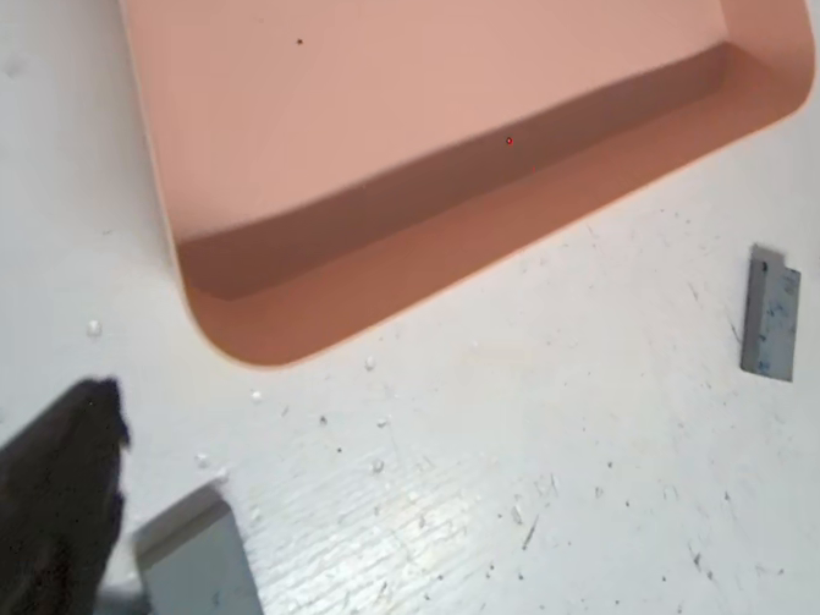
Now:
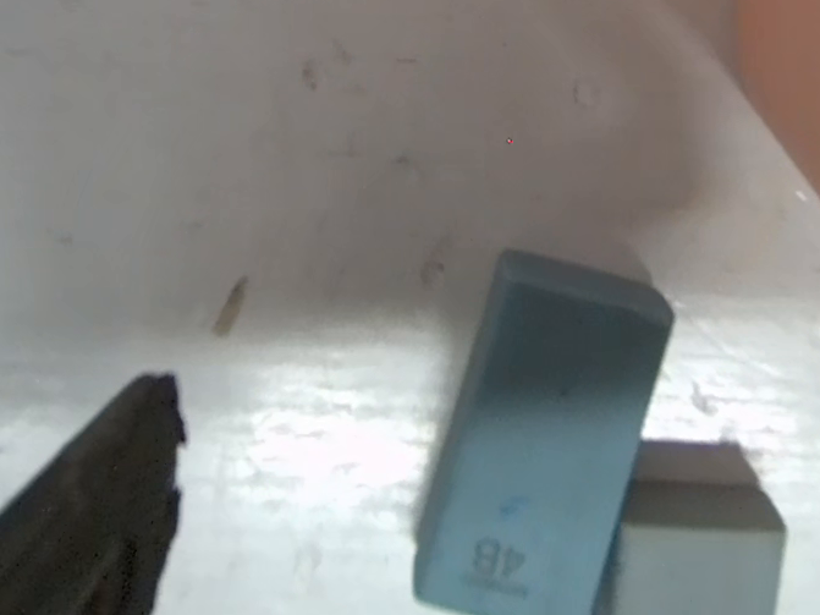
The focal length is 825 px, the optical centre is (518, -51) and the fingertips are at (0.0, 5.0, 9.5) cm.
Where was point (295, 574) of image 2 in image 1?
out of view
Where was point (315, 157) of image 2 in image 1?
out of view
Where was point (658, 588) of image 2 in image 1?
[174, 585]
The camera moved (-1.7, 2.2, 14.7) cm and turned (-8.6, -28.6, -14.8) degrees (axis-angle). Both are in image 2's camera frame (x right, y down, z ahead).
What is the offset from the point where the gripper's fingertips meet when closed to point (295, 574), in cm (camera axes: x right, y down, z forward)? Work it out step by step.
Match in image 1: out of view, so can't triangulate
Depth ≈ 11.9 cm
Right of the camera ≈ -3.2 cm
Down from the camera ≈ 8.5 cm
From the fingertips = (right, down, depth) − fingertips = (-3.2, 8.5, 11.9) − (0.0, 5.0, 9.5) = (-3.2, 3.5, 2.4) cm
Between the fingers? no
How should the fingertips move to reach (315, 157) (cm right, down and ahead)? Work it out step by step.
Match in image 1: out of view, so can't triangulate
Depth ≈ 11.5 cm
Right of the camera ≈ -2.8 cm
Down from the camera ≈ 2.7 cm
From the fingertips = (right, down, depth) − fingertips = (-2.8, 2.7, 11.5) − (0.0, 5.0, 9.5) = (-2.8, -2.3, 2.0) cm
Between the fingers? no
